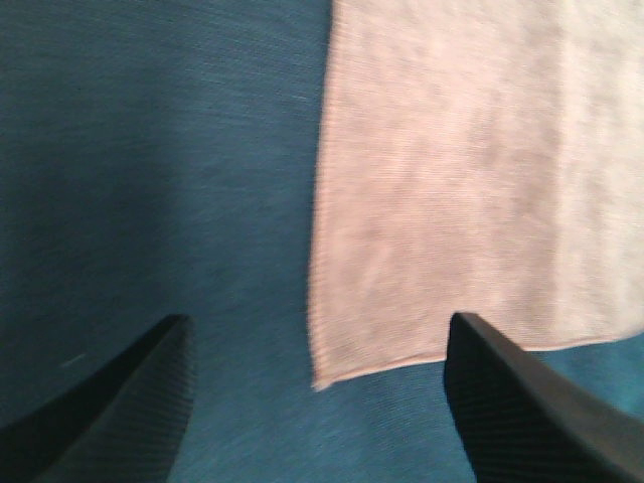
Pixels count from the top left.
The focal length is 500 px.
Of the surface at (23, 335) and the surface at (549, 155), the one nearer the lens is the surface at (23, 335).
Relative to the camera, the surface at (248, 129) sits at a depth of one hundred ninety-three millimetres.
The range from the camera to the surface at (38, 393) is one hundred fifty-eight millimetres.
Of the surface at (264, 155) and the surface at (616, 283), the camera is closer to the surface at (264, 155).
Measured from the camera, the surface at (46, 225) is one hundred sixty millimetres away.
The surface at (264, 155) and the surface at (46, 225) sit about seventy-nine millimetres from each other.
